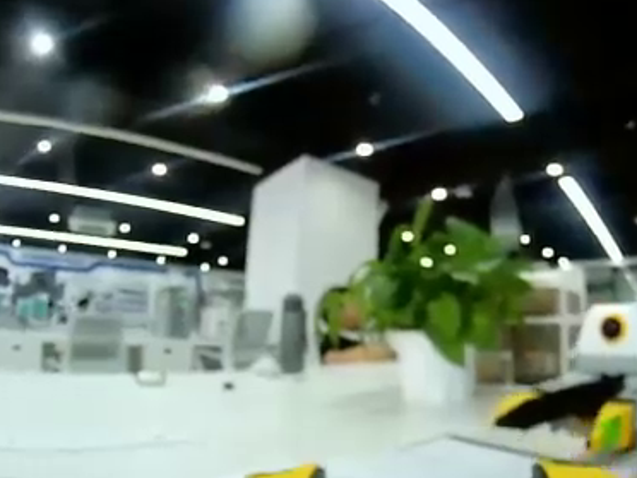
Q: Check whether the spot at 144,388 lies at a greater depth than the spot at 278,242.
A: no
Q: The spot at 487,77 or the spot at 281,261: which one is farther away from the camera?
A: spot at 281,261
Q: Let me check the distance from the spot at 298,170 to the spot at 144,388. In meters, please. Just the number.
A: 3.05
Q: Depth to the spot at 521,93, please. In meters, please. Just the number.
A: 2.48
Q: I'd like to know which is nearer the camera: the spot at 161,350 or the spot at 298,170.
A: spot at 161,350
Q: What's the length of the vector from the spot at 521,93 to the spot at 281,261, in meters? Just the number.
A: 2.59
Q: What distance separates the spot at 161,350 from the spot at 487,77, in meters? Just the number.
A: 2.84
